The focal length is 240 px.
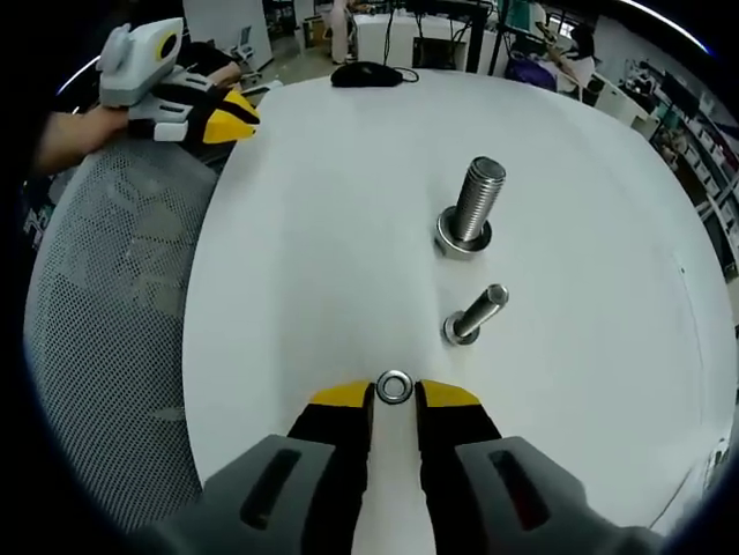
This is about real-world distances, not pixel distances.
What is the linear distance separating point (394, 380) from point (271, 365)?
7.4 centimetres

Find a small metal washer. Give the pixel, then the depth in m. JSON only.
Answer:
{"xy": [395, 386], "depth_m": 0.124}

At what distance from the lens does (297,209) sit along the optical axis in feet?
0.587

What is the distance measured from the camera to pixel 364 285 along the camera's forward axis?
0.151 metres

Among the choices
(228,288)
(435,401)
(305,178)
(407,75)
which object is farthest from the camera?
(407,75)

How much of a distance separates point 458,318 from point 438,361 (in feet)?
0.090

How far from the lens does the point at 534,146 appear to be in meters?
0.226

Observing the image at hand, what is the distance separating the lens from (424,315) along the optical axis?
5.60 inches

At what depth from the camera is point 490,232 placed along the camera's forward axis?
0.147 meters

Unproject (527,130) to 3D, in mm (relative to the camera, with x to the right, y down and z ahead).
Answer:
(189, -194, 244)

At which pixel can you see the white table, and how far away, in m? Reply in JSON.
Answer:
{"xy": [323, 230], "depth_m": 0.169}

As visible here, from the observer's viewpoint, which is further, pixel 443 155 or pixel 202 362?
pixel 443 155

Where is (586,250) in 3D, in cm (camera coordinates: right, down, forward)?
(17.7, -2.2, 16.2)

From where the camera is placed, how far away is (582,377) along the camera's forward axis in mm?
118

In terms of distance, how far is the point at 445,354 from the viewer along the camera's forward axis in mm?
132

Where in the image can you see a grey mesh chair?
(116, 301)

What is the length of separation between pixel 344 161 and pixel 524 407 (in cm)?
23.8

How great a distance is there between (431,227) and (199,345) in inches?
7.49

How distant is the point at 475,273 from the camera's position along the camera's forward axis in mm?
153

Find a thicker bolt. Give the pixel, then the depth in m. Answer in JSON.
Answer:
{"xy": [471, 208], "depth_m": 0.123}

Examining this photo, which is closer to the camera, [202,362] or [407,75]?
[202,362]

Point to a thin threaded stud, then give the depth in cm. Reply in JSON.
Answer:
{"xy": [473, 315], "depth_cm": 10.4}
